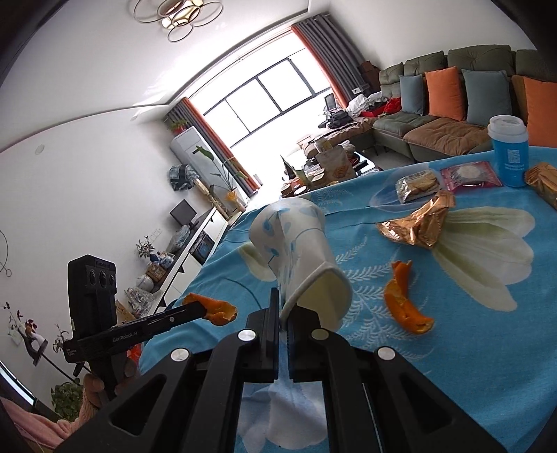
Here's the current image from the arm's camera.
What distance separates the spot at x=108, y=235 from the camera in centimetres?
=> 162.1 centimeters.
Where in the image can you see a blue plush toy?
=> This photo doesn't show any blue plush toy.
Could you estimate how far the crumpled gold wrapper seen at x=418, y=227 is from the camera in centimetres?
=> 15.9 centimeters.
